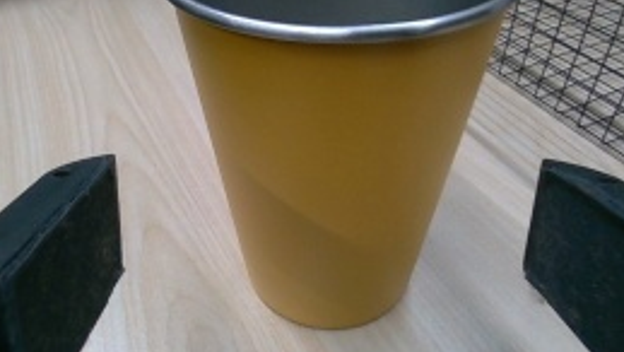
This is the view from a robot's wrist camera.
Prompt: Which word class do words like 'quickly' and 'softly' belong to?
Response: Adverbs

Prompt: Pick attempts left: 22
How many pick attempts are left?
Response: There are 22 pick attempts left.

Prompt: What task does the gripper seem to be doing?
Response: Reaching to grasp a cup

Prompt: Tell me the distance from the camera to the surface at (495, 295). Roughly is fine.
Response: 0.19 metres

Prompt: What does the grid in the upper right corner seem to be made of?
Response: It seems to be made of black wire.

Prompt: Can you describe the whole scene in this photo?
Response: A mustard-yellow cup with a shiny silver rim stands on a light wood-grain surface. Two dark gripper fingers are visible at the left and right edges, on either side of it. Part of a black wire mesh shows in the upper right corner.

